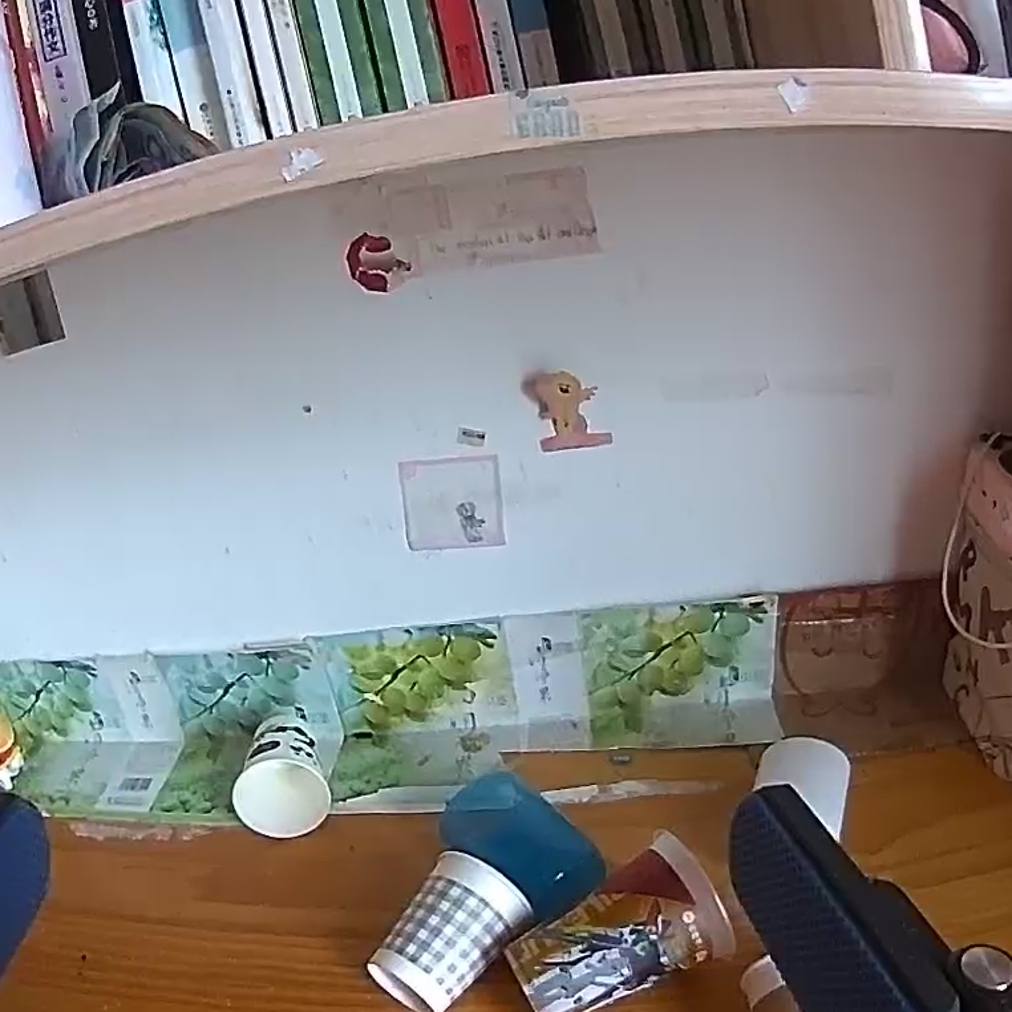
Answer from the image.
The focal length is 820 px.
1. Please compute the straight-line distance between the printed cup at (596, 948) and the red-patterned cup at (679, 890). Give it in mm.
~54 mm
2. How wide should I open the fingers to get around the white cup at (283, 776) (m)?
~0.071 m
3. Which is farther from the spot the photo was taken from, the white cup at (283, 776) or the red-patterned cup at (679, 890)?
The white cup
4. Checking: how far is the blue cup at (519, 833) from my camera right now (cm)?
~48.9 cm
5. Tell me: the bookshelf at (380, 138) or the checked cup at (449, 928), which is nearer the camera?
The bookshelf
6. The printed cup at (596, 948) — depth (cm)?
~39.3 cm
